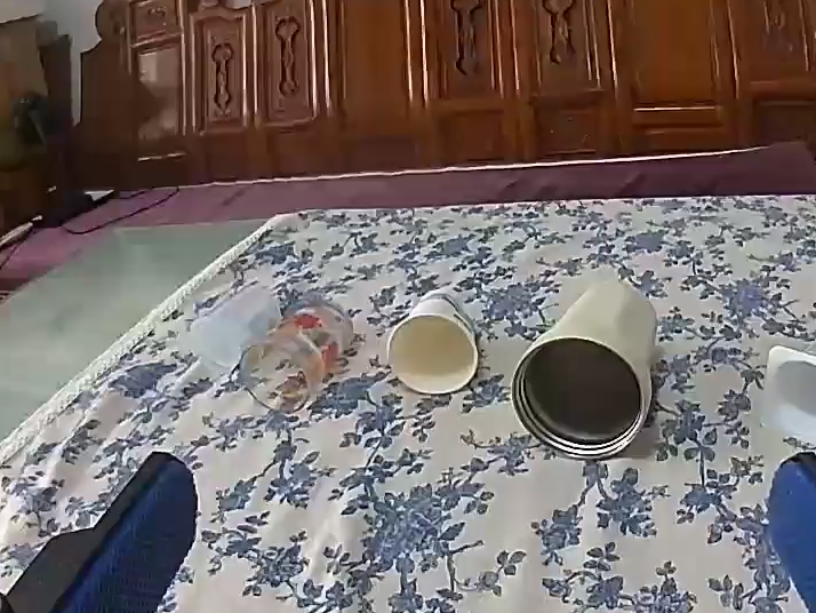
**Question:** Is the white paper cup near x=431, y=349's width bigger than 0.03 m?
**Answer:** Yep

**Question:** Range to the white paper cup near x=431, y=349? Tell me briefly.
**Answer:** 0.557 m from the camera.

